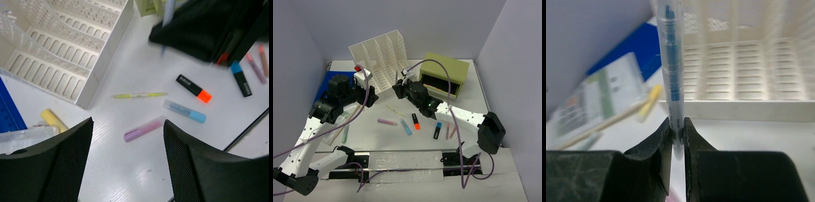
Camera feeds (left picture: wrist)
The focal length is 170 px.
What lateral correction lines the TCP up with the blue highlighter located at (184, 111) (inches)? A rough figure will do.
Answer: 5 right
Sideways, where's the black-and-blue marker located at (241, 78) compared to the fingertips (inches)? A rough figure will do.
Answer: 12 right
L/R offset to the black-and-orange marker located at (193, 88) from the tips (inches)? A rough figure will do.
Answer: 6 right
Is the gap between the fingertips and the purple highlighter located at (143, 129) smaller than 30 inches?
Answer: yep
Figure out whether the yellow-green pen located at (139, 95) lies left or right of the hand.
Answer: right
